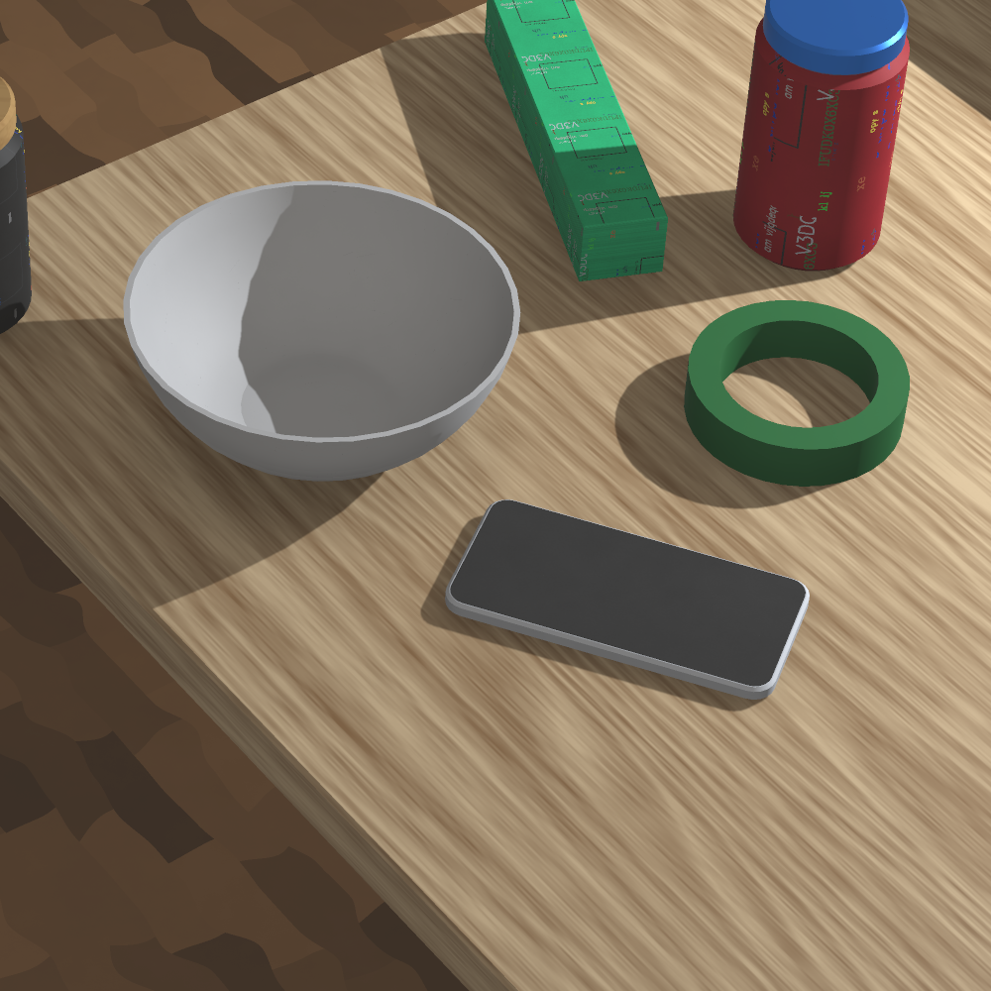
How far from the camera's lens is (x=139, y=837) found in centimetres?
239.1

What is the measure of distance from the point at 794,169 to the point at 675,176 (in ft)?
0.36

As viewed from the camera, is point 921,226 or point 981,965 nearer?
point 981,965

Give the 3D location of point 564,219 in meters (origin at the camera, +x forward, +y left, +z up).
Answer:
(1.790, -0.034, 0.138)

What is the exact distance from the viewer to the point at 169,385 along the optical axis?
65.65 inches

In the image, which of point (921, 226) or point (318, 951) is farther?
point (318, 951)

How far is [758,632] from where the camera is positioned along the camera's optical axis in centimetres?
159.9

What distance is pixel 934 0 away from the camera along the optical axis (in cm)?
196.3

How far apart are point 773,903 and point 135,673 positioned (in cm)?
106.7

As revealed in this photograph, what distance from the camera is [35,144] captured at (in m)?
2.91

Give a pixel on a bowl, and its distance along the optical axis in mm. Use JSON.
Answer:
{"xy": [321, 326], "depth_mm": 1732}

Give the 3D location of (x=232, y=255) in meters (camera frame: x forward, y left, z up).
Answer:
(1.718, 0.126, 0.115)

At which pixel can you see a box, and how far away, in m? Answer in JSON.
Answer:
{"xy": [577, 138], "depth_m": 1.803}

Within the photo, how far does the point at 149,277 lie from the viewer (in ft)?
5.50

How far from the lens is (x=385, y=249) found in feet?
5.67

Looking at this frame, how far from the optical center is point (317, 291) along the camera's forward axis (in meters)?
1.73

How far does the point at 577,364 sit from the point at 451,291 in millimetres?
73

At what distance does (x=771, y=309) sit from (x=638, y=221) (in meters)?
0.08

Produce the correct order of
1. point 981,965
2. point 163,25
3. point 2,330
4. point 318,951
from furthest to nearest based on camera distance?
1. point 163,25
2. point 318,951
3. point 2,330
4. point 981,965
